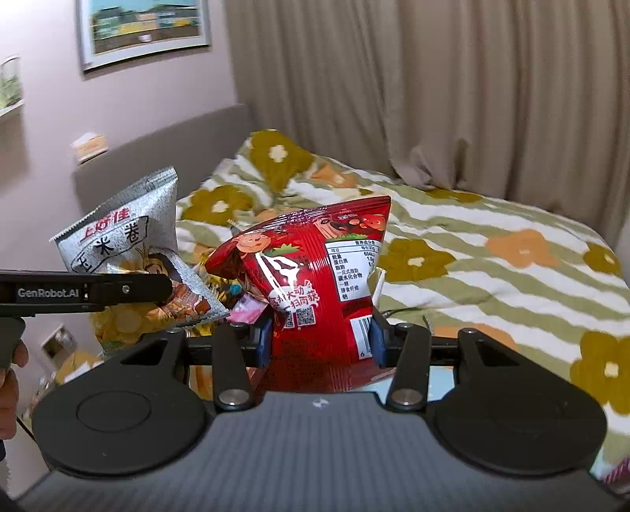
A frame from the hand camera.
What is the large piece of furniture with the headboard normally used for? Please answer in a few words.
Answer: Sleeping and resting
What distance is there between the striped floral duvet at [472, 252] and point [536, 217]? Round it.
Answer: About 42 cm
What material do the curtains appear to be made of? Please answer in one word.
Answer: Fabric
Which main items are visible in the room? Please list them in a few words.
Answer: Snack bags, bed, curtains, framed picture
